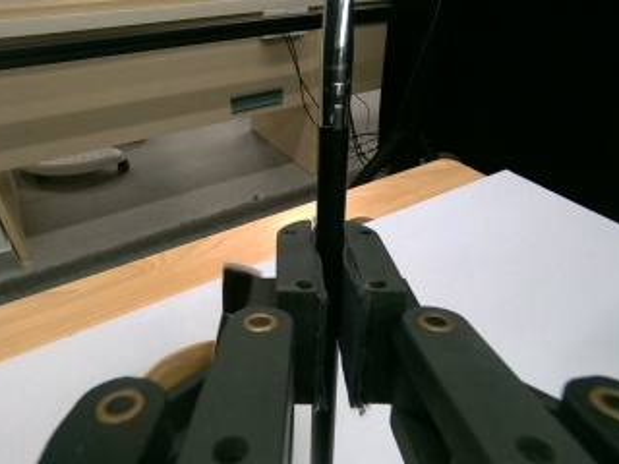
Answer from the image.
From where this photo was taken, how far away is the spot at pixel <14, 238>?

roughly 1.28 m

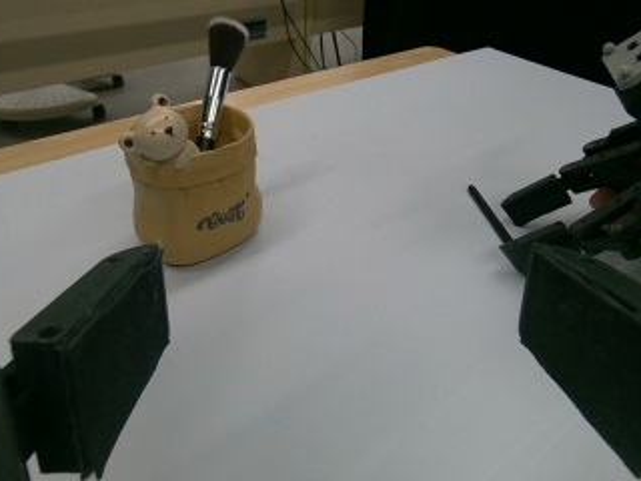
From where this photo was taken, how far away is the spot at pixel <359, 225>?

roughly 0.32 m

